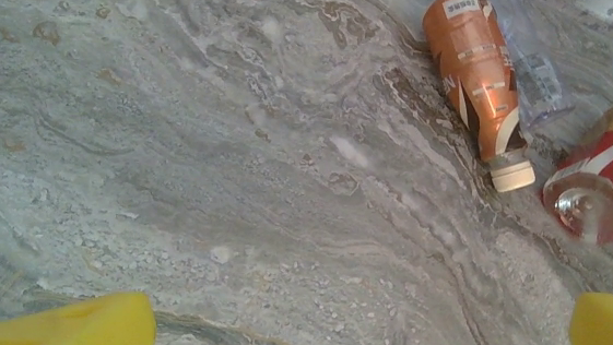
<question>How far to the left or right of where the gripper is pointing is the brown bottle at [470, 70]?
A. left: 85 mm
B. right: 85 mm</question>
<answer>B</answer>
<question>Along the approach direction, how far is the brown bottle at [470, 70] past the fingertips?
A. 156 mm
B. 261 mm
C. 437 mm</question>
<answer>B</answer>
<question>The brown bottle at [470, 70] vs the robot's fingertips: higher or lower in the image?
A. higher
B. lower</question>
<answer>A</answer>
